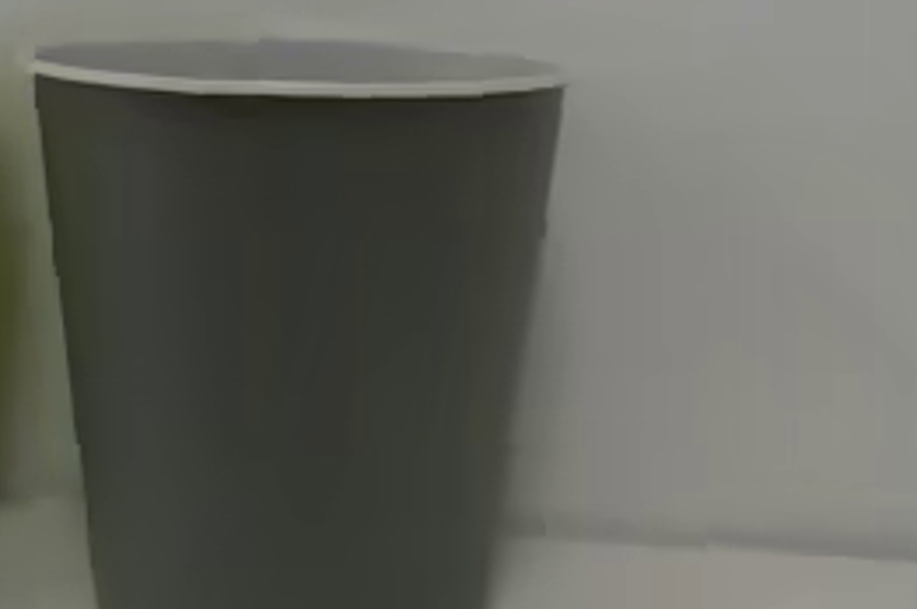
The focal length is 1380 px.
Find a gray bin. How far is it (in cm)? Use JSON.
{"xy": [295, 341], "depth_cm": 45.2}
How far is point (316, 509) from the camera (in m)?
0.472
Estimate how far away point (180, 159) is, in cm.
43.4
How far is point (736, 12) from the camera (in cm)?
59.7
